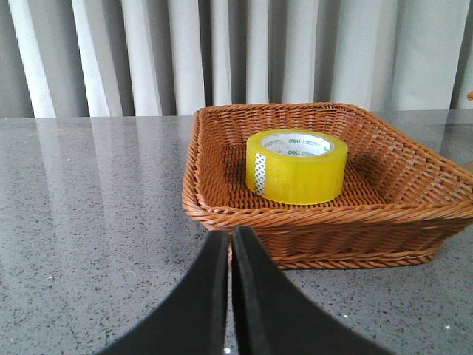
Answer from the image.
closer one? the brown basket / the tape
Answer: the brown basket
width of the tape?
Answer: approximately 0.105 metres
